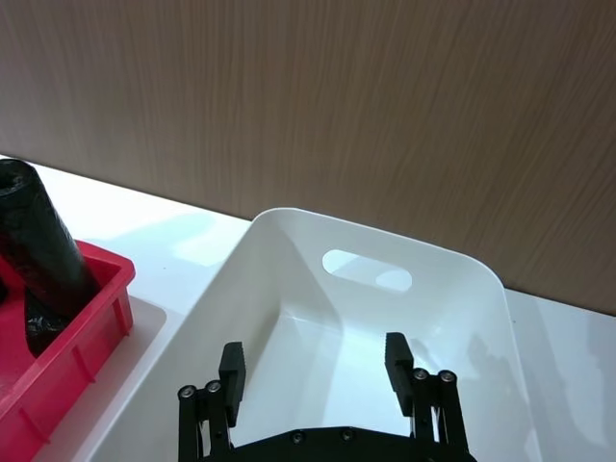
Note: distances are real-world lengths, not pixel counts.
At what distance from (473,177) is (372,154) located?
10.2 cm

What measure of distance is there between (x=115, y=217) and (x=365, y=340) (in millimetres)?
326

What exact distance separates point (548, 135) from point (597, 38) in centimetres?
7.8

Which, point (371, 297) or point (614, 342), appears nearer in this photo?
point (371, 297)

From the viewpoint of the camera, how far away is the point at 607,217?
1.195ft

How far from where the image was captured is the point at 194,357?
23.1cm

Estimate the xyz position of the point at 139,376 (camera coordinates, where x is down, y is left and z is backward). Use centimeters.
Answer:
(11.9, 13.6, -30.7)

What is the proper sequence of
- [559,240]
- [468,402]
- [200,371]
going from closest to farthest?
[200,371] < [468,402] < [559,240]

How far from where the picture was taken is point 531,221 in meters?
0.388

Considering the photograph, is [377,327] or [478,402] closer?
[478,402]

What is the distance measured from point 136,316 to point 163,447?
0.571 feet

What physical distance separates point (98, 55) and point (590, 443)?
0.593 meters

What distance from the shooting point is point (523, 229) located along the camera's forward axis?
396 millimetres

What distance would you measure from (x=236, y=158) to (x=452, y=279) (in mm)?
268

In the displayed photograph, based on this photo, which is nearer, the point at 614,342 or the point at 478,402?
the point at 478,402

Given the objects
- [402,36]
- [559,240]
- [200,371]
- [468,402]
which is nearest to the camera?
[200,371]

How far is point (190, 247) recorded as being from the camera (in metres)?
0.433

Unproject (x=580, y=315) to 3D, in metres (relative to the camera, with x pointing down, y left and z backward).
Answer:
(0.095, -0.311, -0.425)

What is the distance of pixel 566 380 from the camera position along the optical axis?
1.171 ft

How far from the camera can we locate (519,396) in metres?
0.220

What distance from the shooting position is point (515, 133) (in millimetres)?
342

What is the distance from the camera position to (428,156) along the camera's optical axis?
376 mm

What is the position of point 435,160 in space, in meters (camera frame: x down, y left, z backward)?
(-0.071, -0.129, -0.377)
